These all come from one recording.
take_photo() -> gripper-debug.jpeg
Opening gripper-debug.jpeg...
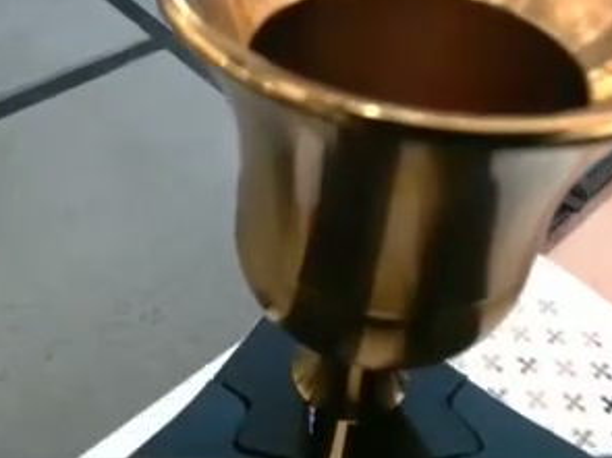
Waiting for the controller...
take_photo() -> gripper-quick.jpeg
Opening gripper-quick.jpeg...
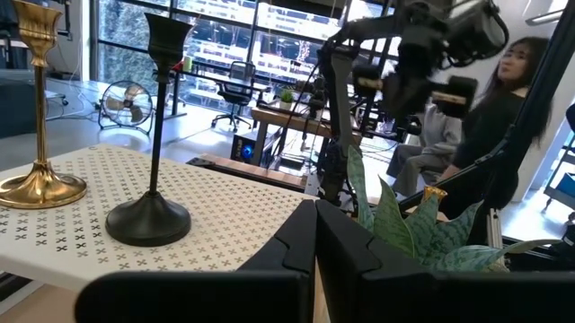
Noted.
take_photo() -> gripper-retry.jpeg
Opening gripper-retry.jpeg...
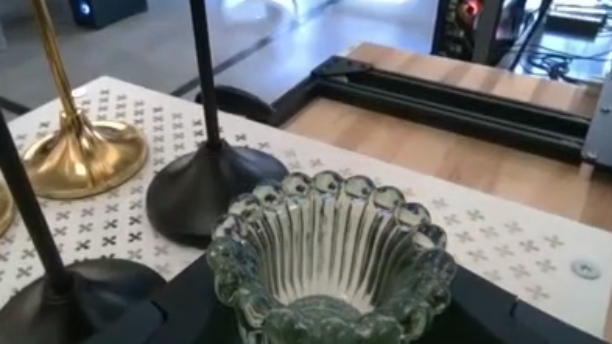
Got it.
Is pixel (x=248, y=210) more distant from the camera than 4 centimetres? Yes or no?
yes
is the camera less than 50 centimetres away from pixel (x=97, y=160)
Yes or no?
yes
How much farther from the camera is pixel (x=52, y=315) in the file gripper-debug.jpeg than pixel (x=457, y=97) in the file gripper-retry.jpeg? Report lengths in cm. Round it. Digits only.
66
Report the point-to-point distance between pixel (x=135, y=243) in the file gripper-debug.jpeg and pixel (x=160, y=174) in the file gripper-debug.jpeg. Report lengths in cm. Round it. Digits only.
22
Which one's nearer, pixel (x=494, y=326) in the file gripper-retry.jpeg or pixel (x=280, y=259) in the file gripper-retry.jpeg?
pixel (x=494, y=326) in the file gripper-retry.jpeg
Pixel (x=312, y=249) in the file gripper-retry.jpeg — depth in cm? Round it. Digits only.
10
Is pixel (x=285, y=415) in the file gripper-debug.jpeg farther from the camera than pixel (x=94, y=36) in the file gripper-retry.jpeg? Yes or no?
no
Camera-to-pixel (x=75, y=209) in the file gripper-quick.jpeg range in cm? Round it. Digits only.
24
